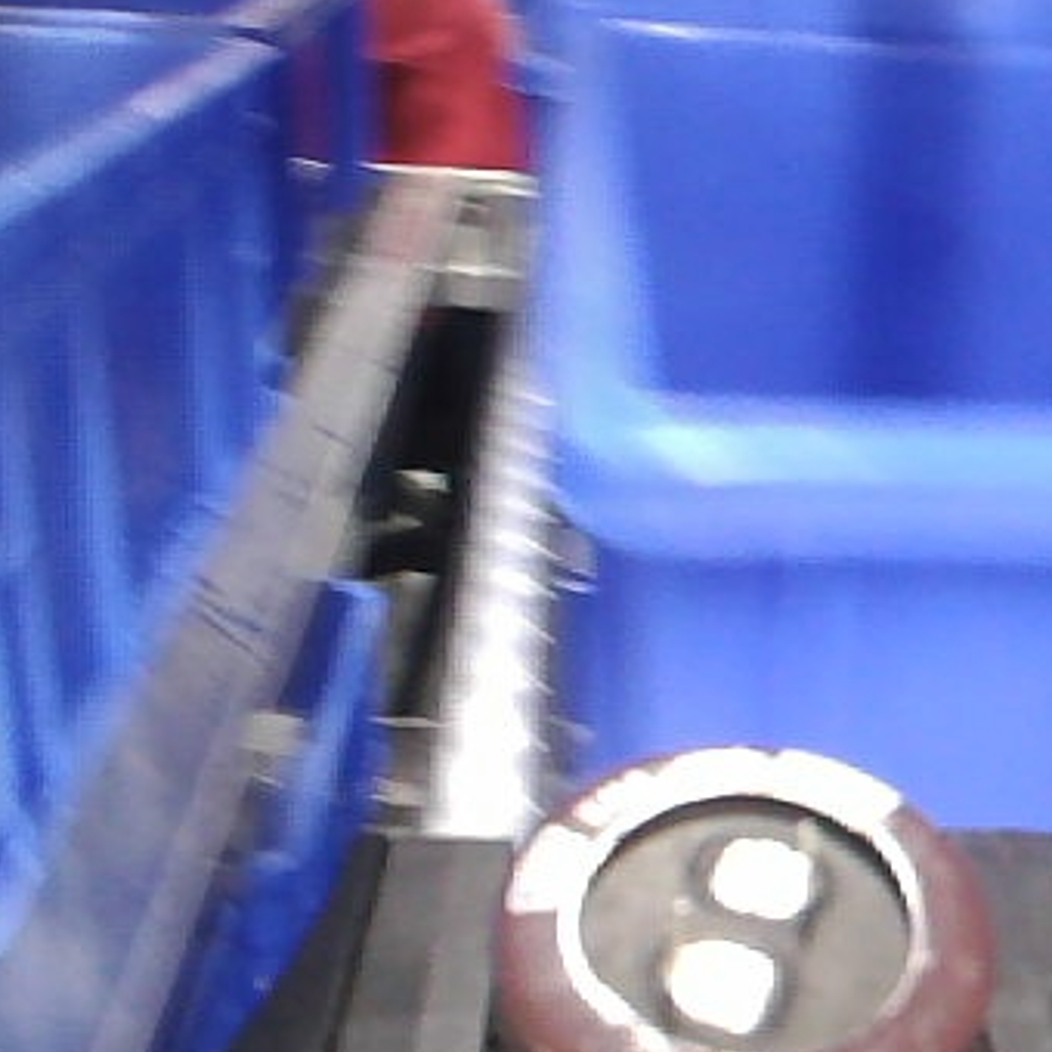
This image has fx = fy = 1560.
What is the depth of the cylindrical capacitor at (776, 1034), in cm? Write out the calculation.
True size ≈ 2.5 cm
Edge pixels: (505, 1034), (976, 1034)
Size in pixels = 976 - 505 = 471 px
Distance from the camera = focal length * true size / size in pixels = 1560 * 2.5 / 471 = 8.3 cm
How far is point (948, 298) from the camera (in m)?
0.686
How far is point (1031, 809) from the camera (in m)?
0.297
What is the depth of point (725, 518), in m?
0.260
